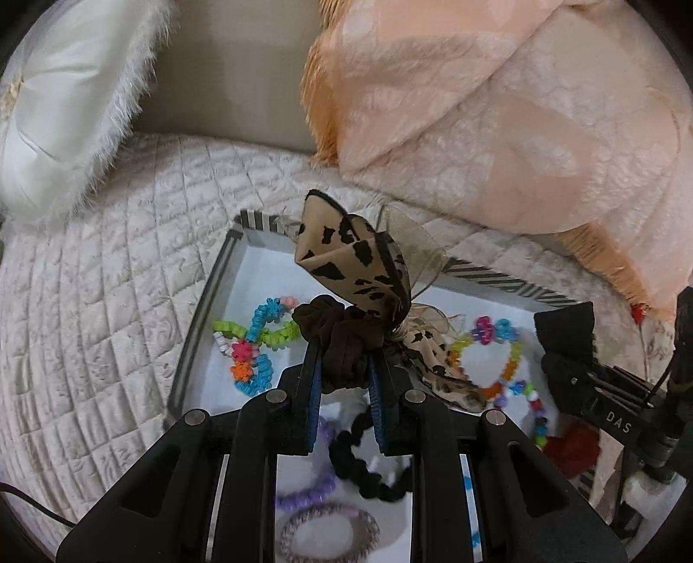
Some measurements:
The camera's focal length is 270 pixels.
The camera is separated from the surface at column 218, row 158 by 0.247 meters.
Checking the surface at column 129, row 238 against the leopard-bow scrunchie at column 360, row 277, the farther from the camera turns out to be the surface at column 129, row 238.
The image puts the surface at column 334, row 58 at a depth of 0.134 meters.
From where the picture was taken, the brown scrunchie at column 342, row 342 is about 0.105 meters away.
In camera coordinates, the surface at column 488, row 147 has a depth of 0.189 meters.
